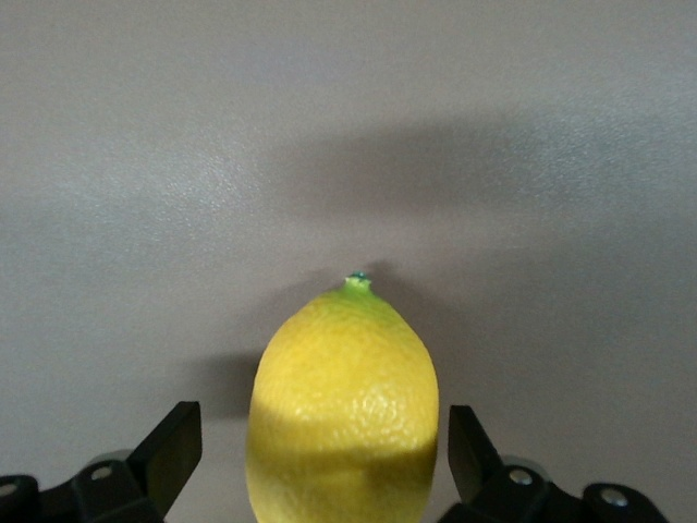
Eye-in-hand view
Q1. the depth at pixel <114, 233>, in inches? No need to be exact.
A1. 6 inches

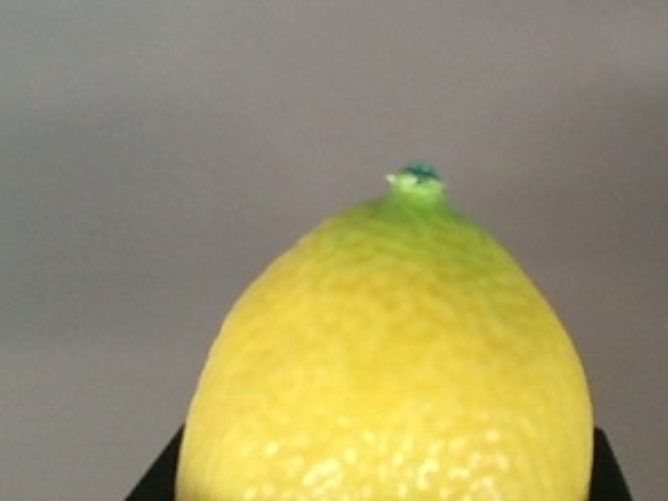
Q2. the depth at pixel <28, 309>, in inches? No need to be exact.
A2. 14 inches

